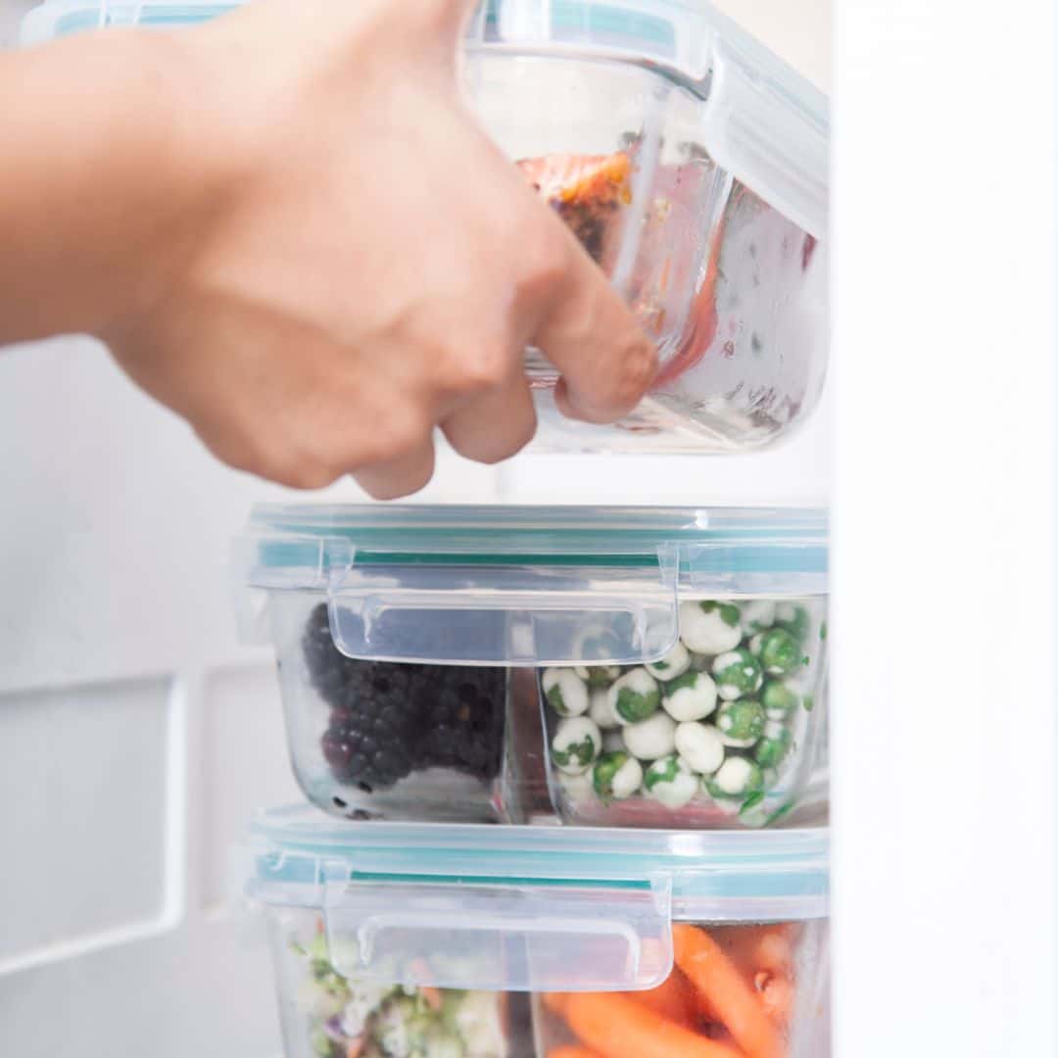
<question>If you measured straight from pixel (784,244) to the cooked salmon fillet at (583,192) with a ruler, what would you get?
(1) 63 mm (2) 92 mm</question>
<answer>(2)</answer>
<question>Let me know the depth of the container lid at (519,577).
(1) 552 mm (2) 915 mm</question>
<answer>(1)</answer>
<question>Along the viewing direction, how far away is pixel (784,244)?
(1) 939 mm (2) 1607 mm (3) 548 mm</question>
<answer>(3)</answer>
